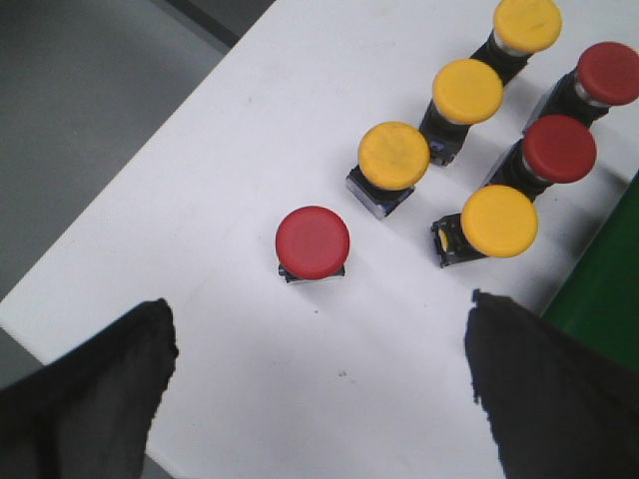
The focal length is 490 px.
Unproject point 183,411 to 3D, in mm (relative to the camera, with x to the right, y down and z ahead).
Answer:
(-83, 117, 301)

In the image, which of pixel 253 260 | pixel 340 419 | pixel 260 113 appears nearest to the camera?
pixel 340 419

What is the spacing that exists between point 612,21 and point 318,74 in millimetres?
221

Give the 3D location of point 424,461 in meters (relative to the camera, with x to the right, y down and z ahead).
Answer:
(0.063, 0.145, 0.298)

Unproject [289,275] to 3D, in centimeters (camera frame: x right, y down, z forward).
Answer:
(-1.8, 3.3, 28.9)

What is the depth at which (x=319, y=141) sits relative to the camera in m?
0.34

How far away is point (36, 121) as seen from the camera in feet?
3.75

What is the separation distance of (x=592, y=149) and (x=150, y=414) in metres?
0.25

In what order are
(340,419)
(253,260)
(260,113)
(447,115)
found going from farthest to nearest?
(260,113), (253,260), (340,419), (447,115)

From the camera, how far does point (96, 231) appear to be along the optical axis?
324mm

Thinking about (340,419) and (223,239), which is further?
(223,239)

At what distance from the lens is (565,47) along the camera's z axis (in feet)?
1.18

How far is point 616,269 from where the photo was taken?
255 mm

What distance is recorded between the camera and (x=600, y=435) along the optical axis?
67 millimetres

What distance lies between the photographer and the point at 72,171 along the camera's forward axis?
1117 mm

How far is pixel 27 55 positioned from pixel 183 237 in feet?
3.67

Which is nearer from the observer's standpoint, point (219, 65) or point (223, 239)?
point (223, 239)

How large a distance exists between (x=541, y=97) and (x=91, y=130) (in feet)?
3.44

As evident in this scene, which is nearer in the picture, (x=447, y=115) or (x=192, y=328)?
(x=447, y=115)

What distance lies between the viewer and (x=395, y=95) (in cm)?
34.9

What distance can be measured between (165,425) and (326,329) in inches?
4.43

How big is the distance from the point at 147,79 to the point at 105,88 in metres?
0.10

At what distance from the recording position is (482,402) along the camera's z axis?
110 mm
